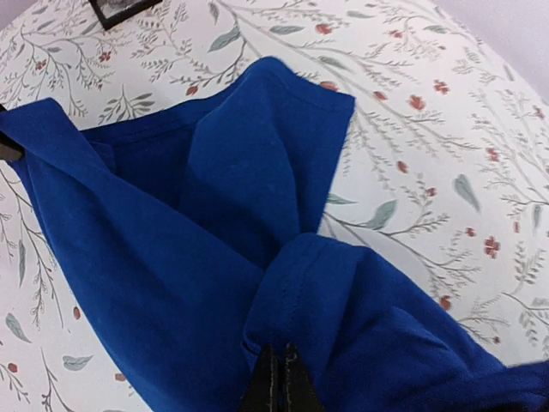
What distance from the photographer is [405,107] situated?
0.205 meters

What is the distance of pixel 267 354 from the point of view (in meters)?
0.082

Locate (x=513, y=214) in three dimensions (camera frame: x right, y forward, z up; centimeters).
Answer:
(19.2, 18.2, -0.8)

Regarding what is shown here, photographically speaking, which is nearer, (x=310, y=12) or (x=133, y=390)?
(x=133, y=390)

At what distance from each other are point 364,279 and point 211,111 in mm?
145

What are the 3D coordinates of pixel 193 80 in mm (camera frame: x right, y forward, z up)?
(-63, 205, 95)

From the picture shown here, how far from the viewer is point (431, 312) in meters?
0.138

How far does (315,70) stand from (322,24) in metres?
0.065

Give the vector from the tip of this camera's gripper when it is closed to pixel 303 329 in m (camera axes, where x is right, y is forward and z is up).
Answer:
(0.011, 0.030, -0.004)

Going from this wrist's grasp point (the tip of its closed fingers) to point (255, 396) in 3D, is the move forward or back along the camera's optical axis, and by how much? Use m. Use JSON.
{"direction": "back", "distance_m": 0.031}

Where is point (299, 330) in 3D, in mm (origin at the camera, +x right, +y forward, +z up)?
(11, 123, -56)

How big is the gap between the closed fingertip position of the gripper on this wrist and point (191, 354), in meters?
0.043

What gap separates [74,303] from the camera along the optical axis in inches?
5.91

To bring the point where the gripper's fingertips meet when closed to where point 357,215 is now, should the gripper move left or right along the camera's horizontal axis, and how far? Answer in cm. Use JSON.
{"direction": "right", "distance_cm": 4.9}

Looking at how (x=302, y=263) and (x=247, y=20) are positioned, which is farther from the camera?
(x=247, y=20)

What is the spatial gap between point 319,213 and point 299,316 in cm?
6.7

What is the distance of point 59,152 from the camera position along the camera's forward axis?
0.114 meters

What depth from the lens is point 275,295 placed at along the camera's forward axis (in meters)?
0.132

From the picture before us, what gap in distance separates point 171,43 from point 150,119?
8.6 cm

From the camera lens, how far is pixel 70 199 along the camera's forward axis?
0.114m

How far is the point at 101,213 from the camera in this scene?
4.68 inches

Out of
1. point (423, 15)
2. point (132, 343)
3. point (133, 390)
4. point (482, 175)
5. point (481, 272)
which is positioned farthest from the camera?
point (423, 15)

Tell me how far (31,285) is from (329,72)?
0.902ft

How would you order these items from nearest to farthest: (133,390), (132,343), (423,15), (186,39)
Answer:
(132,343) < (133,390) < (186,39) < (423,15)

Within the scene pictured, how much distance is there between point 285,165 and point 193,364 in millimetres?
115

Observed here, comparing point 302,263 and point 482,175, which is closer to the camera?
point 302,263

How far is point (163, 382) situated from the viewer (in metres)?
0.103
